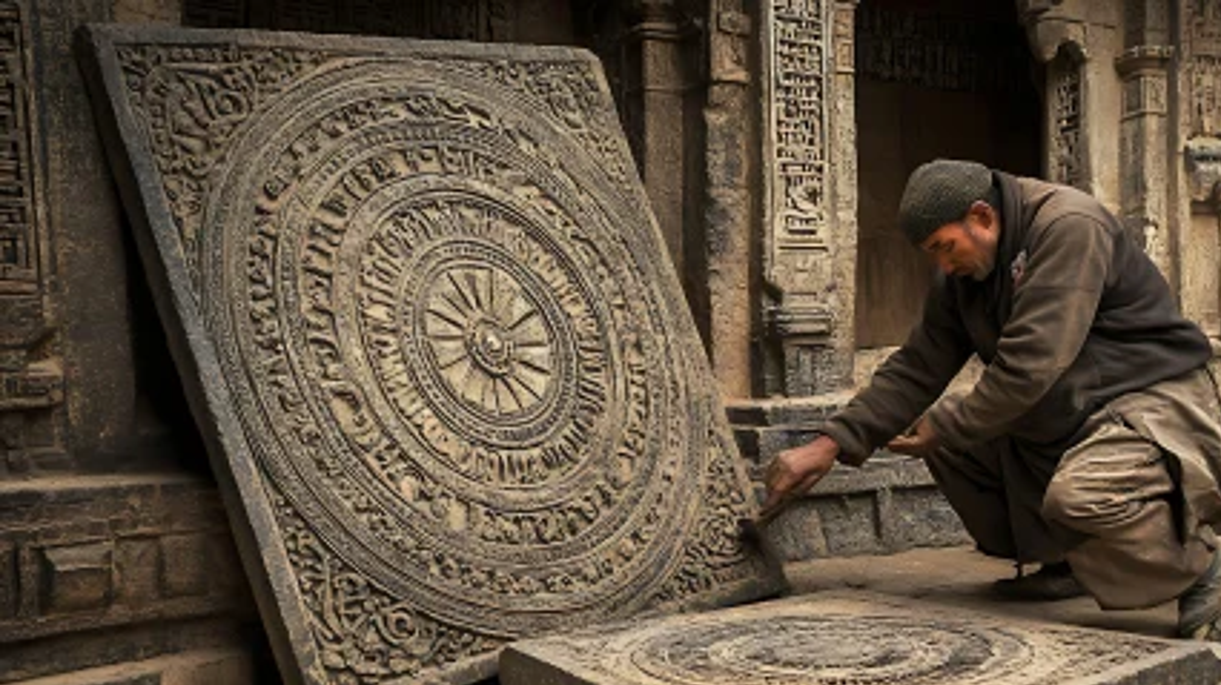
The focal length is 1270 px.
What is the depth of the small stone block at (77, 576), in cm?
308.0
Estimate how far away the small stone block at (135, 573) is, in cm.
318.9
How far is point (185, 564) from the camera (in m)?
3.250
